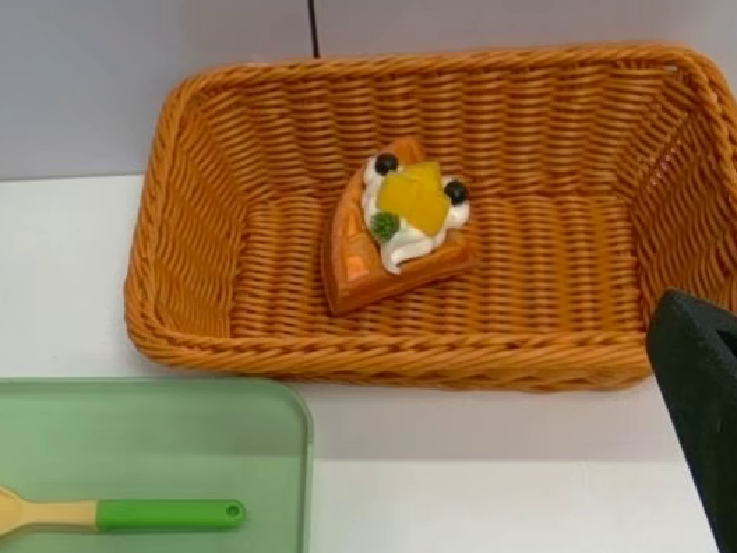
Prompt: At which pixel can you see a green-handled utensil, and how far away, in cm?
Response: (81, 513), 44.2 cm

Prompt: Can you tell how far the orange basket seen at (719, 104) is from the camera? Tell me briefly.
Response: From the lens, the orange basket seen at (719, 104) is about 49.3 cm away.

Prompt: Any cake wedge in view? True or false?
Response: True

